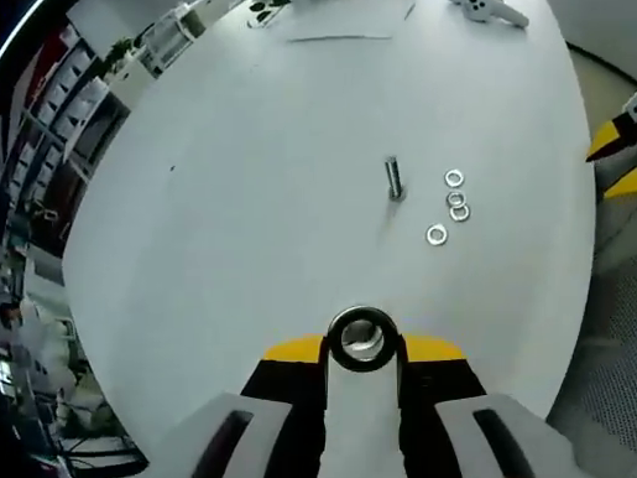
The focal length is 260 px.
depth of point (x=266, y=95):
373 mm
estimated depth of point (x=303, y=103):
334 mm
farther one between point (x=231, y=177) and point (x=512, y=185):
point (x=231, y=177)
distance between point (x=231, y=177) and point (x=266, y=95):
155 mm
